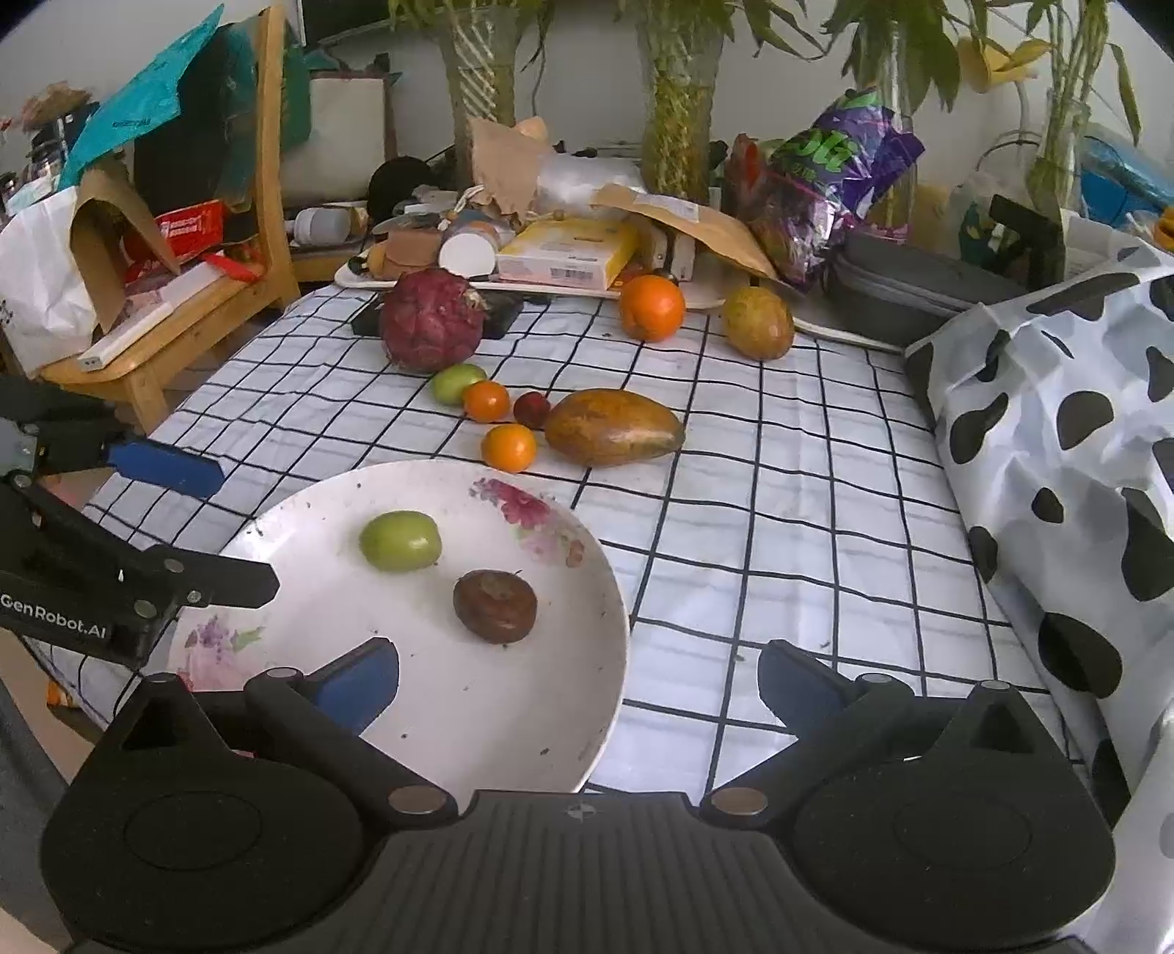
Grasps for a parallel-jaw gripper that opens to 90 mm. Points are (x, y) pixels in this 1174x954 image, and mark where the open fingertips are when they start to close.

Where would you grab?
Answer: [[437, 432], [502, 368]]

